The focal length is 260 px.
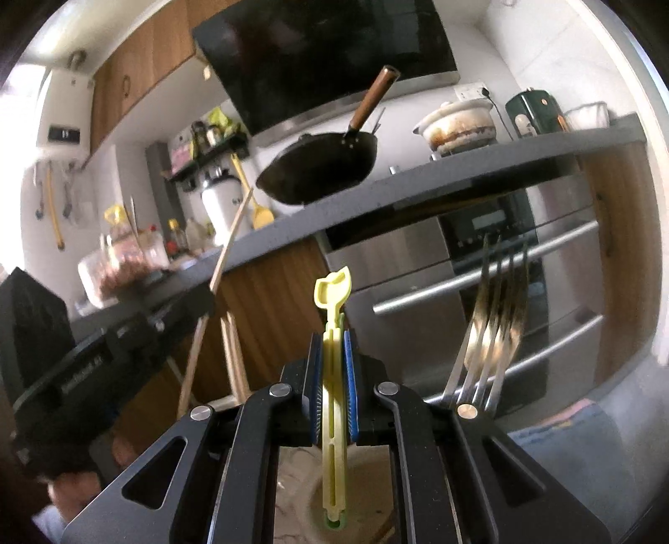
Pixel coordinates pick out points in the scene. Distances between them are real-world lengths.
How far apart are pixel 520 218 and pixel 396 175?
0.245m

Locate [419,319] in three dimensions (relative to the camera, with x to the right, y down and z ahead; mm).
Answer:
(148, 76, 429)

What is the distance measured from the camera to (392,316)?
1.428 feet

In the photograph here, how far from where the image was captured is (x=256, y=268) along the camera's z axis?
454 mm

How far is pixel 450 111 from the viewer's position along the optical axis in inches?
20.86

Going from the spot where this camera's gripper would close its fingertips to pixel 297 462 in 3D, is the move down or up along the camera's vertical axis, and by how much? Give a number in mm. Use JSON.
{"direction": "down", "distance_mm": 65}

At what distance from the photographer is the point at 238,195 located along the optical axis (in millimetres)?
457

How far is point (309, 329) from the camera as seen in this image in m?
0.460

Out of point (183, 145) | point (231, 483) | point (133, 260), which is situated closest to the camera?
point (231, 483)

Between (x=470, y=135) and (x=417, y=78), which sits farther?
(x=417, y=78)

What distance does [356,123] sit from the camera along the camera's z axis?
47.2 cm

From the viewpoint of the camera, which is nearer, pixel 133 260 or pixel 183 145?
pixel 133 260

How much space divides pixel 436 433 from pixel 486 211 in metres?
0.419

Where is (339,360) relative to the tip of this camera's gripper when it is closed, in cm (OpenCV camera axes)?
(0.1, 0.1, -1.8)

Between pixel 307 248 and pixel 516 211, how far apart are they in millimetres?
382

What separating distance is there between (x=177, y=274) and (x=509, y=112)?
1243mm

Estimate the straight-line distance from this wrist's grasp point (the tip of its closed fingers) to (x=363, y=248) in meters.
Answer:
0.309

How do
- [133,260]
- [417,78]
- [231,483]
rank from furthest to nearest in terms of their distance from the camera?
[417,78] > [133,260] > [231,483]

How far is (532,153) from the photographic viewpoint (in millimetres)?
313

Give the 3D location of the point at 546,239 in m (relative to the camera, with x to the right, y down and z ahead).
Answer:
(0.400, -0.070, 0.362)

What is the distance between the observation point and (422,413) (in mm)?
66

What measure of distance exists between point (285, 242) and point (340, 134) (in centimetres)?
30.3

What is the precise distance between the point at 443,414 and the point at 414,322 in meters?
0.377

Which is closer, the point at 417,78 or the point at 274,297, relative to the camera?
the point at 274,297

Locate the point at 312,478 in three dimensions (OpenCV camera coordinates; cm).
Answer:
(-1.2, 10.9, 10.8)

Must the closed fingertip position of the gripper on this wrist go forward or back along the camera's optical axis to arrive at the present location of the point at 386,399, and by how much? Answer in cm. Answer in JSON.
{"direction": "back", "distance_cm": 5.5}

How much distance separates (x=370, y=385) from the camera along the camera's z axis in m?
0.085
